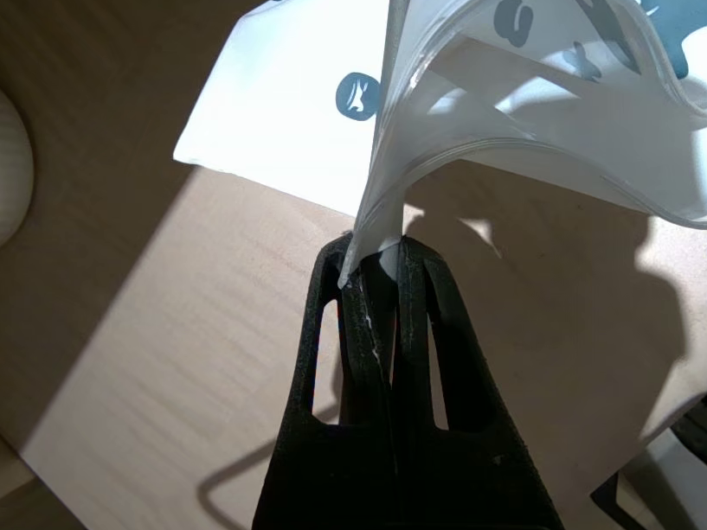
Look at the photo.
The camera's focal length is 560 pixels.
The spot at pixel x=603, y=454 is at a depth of 8.0 in.
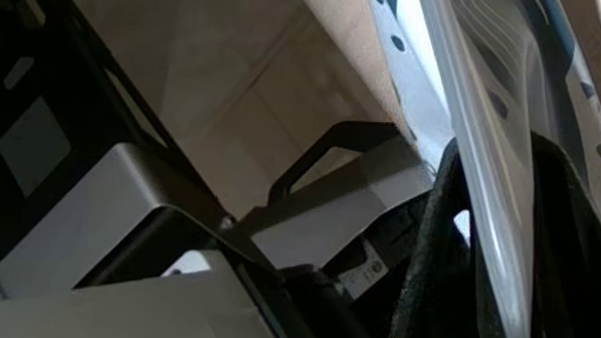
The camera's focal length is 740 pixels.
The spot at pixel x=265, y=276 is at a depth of 19.6 in.
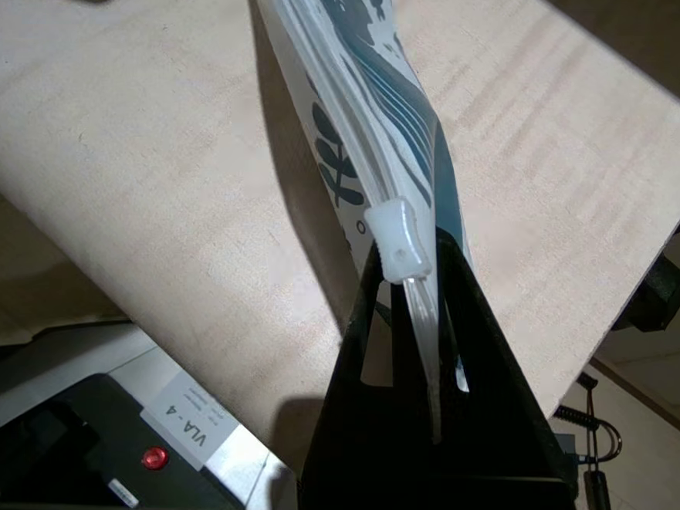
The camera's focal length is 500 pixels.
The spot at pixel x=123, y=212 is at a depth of 6.9 in.
